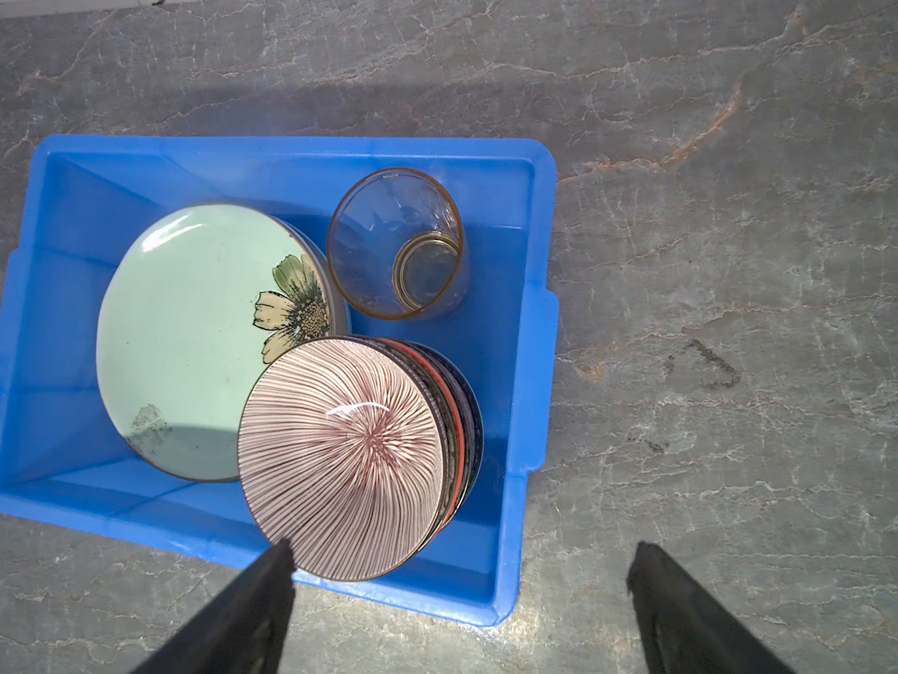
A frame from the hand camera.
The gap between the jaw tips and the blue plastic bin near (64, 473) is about 0.37m.
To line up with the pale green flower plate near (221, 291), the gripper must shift left.
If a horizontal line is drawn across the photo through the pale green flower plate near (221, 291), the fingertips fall below it.
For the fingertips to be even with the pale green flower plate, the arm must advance 0.24m.
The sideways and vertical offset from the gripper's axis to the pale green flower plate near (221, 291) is 0.19m left and 0.02m down.
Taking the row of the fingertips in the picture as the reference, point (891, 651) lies below it.
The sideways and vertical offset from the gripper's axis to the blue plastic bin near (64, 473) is 0.30m left and 0.13m down.
